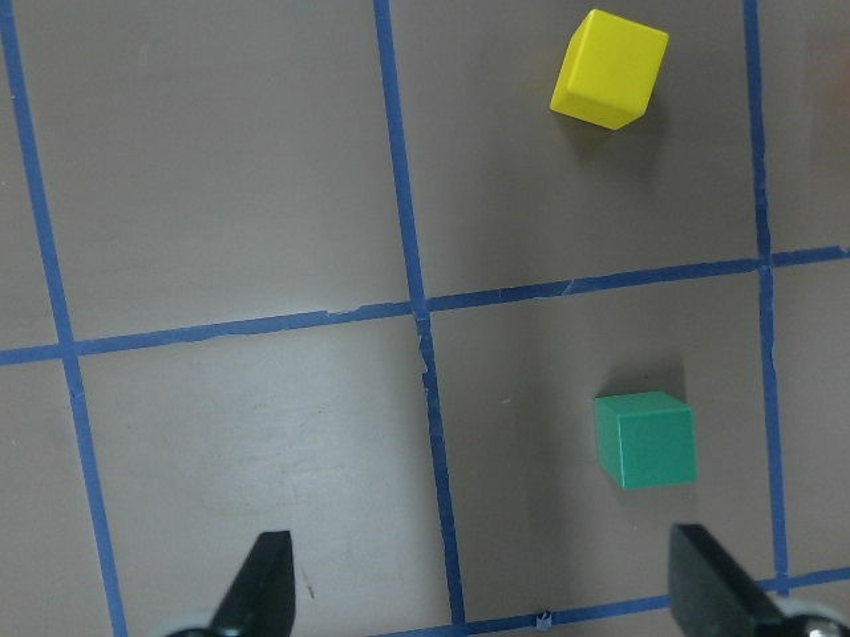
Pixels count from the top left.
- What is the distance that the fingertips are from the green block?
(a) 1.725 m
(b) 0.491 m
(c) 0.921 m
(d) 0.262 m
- d
